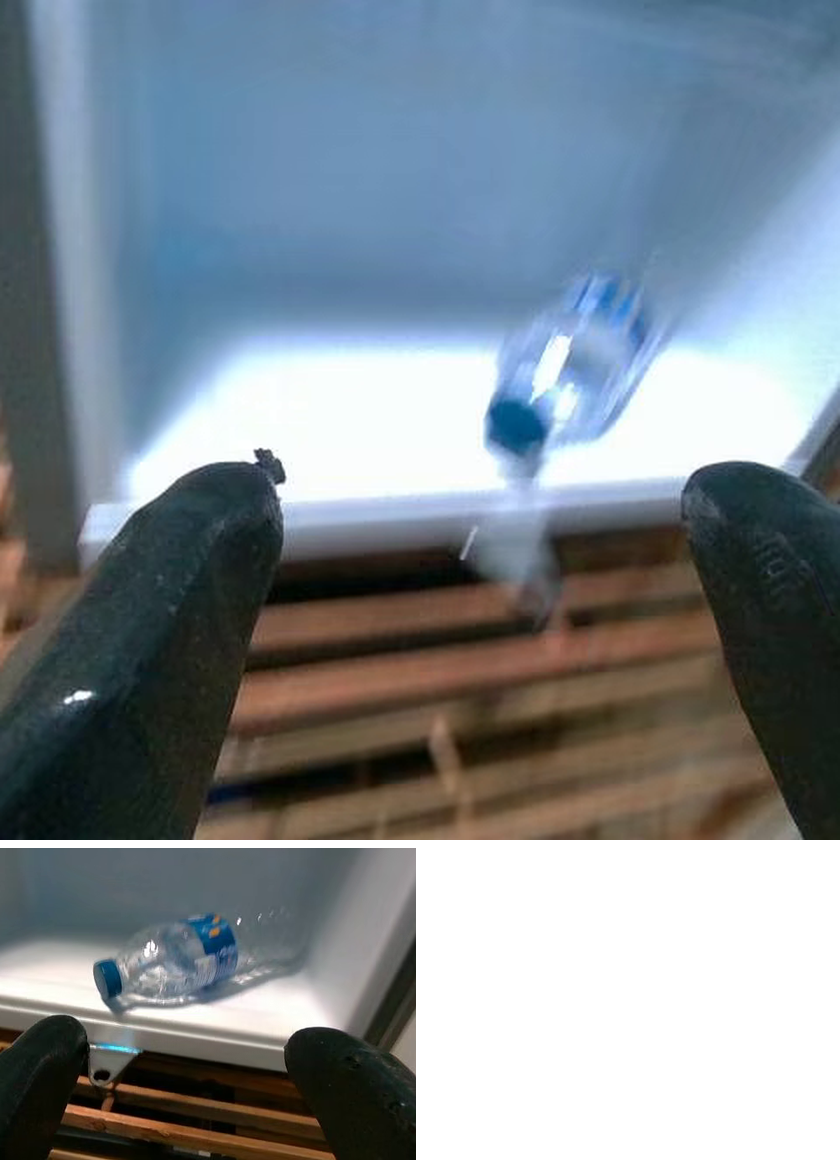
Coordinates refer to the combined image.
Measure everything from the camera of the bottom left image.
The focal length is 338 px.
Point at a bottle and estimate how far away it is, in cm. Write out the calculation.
Pixel: (172, 962)
Endpoints: (184, 921), (202, 987)
Span in the image = sqrt((202 - 184)^2 + (987 - 921)^2) = 68 px
Physical span: about 5.5 cm
Distance = focal length * physical span / span in the image = 338 * 5.5 / 68 = 27.3 cm
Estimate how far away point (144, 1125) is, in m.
0.211
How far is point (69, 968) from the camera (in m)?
0.317
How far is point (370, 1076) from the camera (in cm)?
6.8
